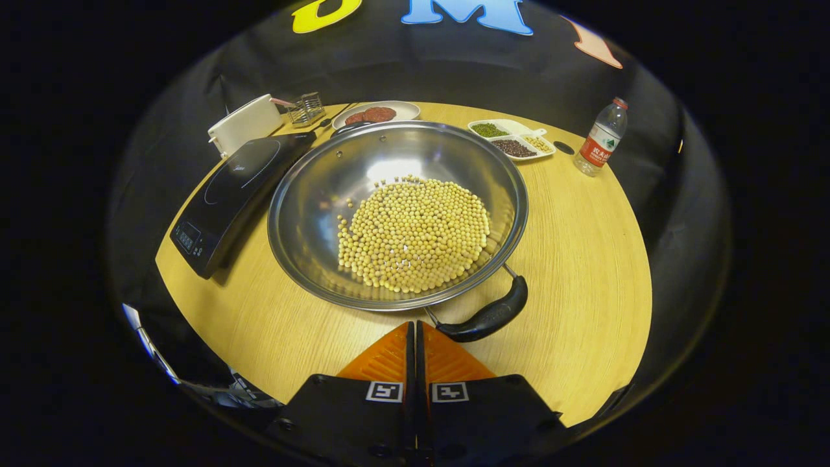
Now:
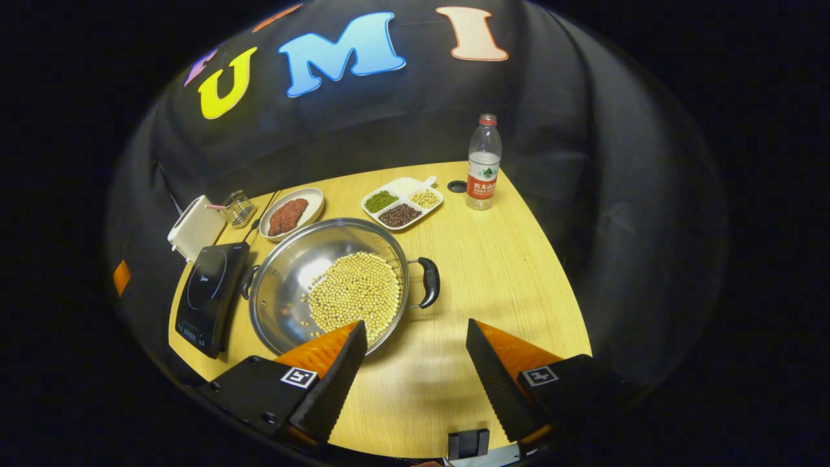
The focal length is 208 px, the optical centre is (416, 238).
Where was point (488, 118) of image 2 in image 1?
[621, 101]
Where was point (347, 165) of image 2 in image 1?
[446, 95]
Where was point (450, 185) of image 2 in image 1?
[555, 144]
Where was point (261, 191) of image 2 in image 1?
[337, 100]
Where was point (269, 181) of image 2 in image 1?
[349, 93]
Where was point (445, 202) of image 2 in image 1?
[555, 154]
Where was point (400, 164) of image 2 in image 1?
[503, 111]
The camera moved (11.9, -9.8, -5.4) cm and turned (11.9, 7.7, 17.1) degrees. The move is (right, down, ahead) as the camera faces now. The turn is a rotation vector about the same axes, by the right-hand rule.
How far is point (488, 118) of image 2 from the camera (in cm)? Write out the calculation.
In image 1: (621, 101)
Lens distortion: too large to triangulate
Estimated depth ≈ 28.9 cm
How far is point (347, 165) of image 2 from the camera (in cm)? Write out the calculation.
In image 1: (446, 95)
Lens distortion: too large to triangulate
Estimated depth ≈ 62.6 cm
